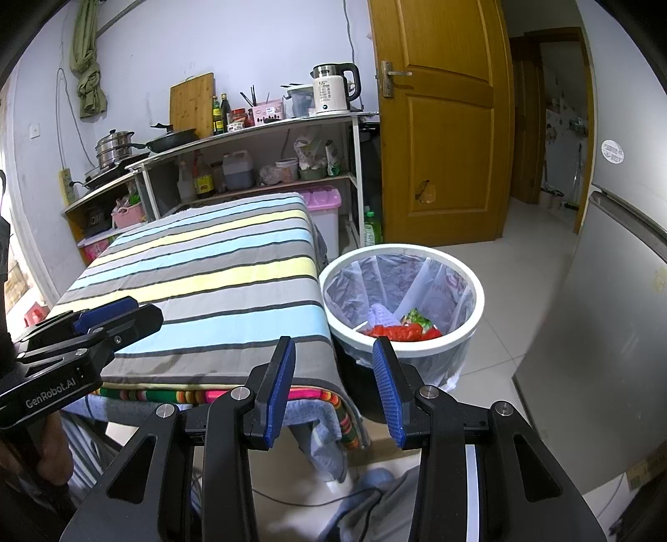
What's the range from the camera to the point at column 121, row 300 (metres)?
0.152 metres

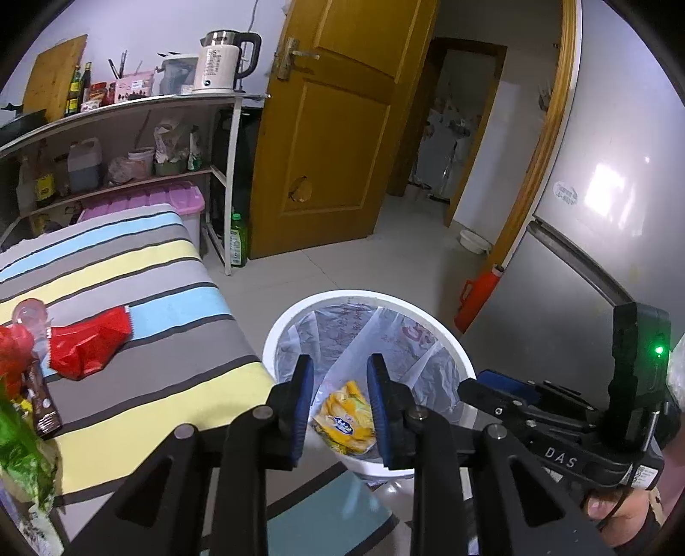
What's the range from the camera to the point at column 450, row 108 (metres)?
2.450 metres

